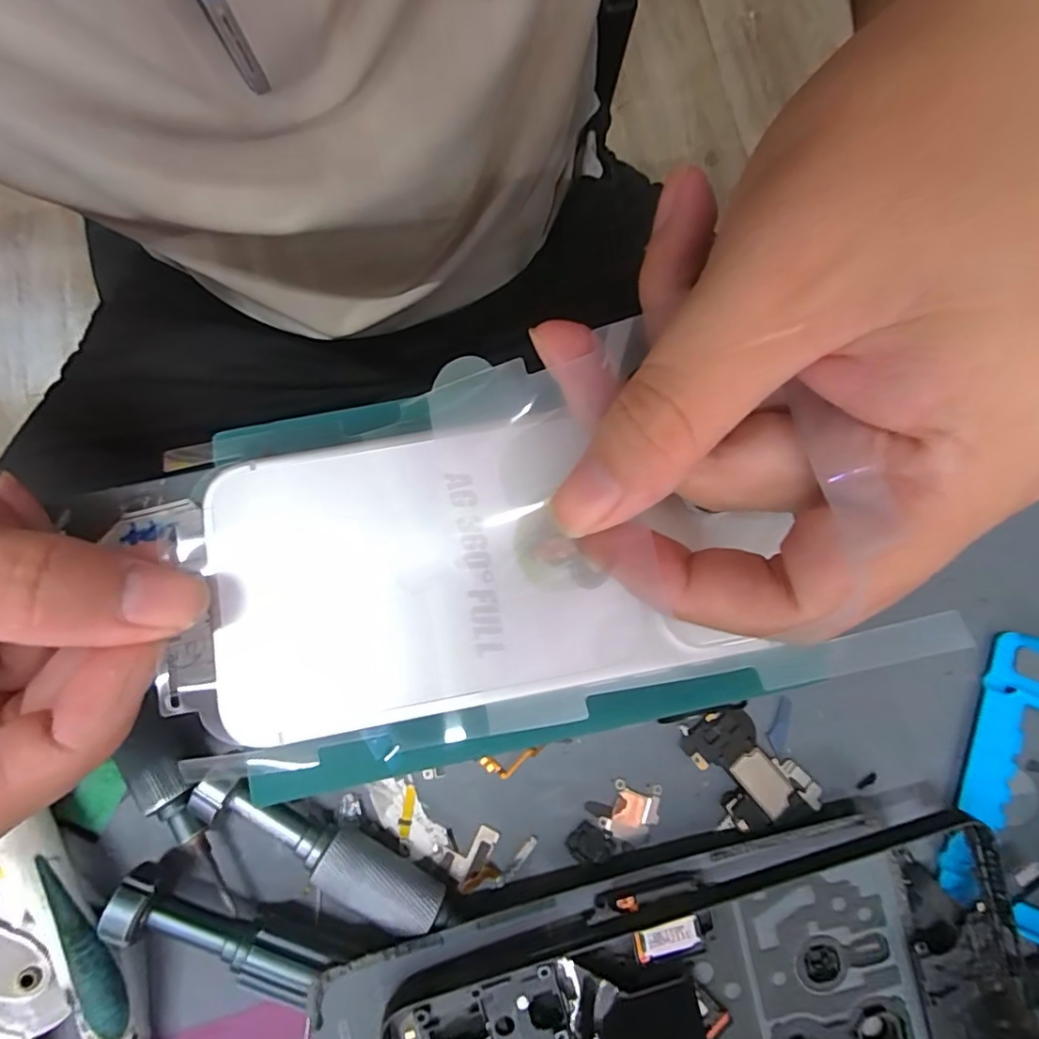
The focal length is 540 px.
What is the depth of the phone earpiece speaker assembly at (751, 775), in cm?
16.2
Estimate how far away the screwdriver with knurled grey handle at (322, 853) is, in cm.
15.1
